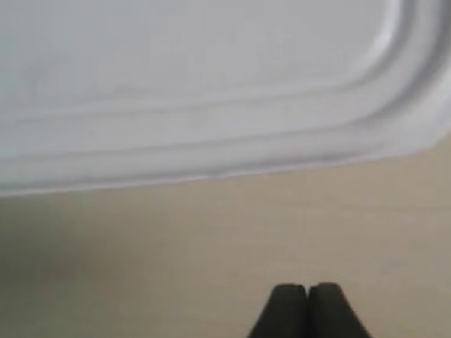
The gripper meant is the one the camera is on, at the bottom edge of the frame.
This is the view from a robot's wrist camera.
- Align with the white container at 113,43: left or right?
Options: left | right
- left
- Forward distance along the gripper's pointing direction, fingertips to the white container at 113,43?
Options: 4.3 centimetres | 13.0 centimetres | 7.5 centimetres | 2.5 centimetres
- 7.5 centimetres
